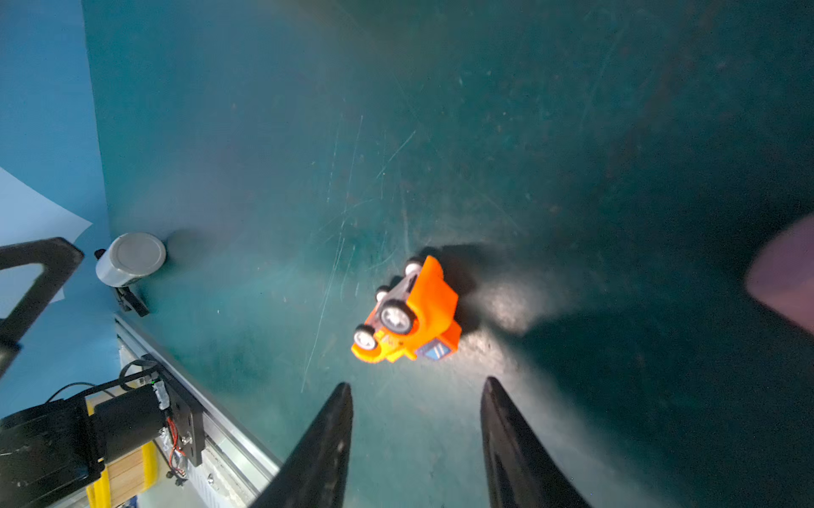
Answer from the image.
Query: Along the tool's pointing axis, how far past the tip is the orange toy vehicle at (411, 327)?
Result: Approximately 0.5 inches
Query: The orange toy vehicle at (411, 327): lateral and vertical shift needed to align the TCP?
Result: Right 0.1 inches / up 0.7 inches
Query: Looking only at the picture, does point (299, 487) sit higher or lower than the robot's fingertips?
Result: Lower
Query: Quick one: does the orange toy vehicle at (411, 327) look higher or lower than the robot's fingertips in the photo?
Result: Higher
